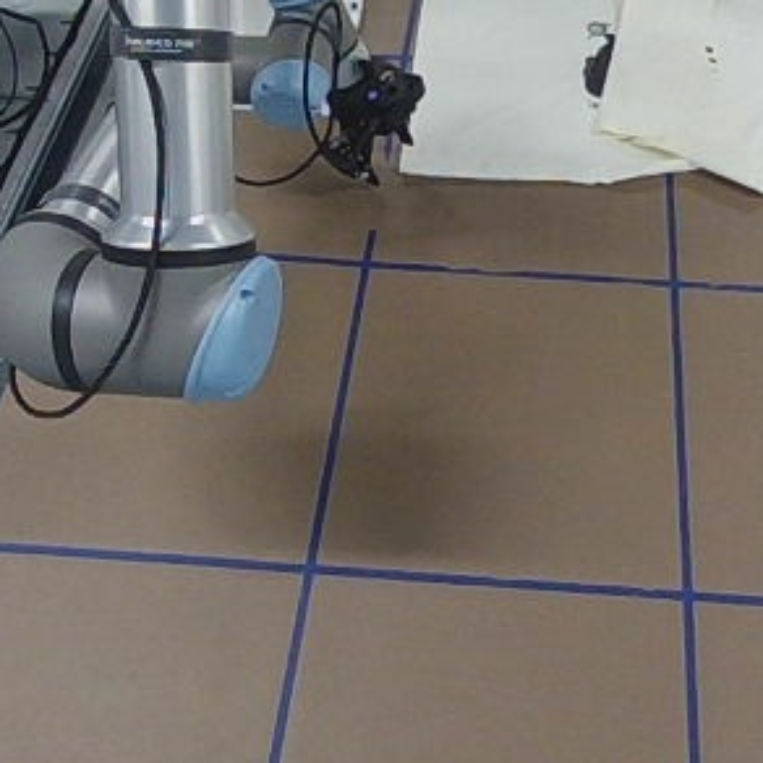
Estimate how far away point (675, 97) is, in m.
1.441
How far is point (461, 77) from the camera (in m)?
1.458
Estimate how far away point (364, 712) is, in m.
0.942
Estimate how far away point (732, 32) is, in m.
1.513
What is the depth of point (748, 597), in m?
1.008
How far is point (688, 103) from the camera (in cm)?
142.1
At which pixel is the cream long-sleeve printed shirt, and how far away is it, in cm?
(544, 69), 146.5 cm
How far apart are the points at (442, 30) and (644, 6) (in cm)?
32.3
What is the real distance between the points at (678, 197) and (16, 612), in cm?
93.9
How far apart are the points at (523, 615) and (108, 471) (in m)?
0.493
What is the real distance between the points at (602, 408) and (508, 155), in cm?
42.1
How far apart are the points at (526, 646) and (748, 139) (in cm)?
78.5
